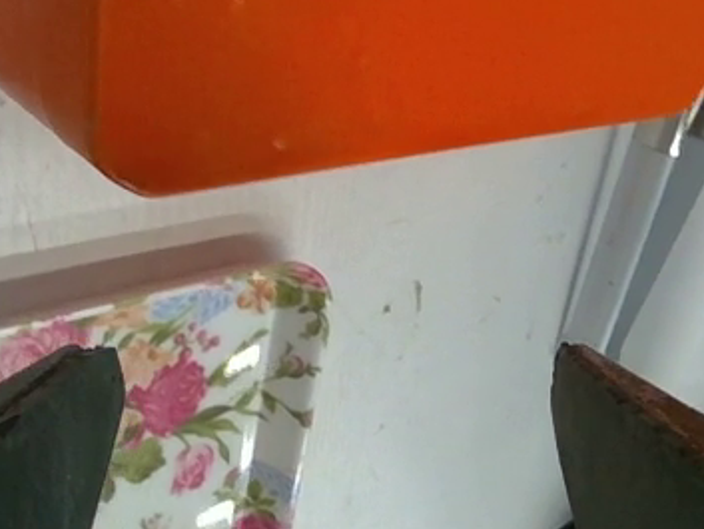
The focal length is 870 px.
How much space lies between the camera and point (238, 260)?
0.256m

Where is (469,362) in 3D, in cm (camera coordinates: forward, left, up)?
(38.1, -5.1, -4.3)

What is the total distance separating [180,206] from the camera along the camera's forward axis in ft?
0.764

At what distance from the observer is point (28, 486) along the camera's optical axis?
110mm

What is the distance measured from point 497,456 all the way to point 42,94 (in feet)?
1.158

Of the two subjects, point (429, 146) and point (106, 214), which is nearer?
point (429, 146)

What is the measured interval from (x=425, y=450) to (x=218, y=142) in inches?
10.68

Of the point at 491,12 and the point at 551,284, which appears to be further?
the point at 551,284

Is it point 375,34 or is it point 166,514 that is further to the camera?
point 166,514

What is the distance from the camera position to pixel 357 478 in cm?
36.1

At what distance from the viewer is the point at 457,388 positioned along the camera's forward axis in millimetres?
383

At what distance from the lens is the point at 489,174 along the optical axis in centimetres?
32.4

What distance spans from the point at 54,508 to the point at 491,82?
4.76 inches

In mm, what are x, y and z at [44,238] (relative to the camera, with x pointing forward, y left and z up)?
(209, 75, 6)

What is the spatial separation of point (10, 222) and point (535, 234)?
0.230m

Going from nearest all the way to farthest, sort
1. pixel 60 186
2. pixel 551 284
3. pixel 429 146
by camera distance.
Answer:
pixel 429 146 → pixel 60 186 → pixel 551 284

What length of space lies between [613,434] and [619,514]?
1.0 centimetres

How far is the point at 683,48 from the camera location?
232 mm

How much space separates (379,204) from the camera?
0.950 feet

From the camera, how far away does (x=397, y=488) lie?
38.8 centimetres

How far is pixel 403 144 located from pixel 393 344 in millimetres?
167

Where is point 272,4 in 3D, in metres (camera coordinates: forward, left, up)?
(0.140, 0.013, 0.042)

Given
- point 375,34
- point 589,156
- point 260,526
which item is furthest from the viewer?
point 589,156
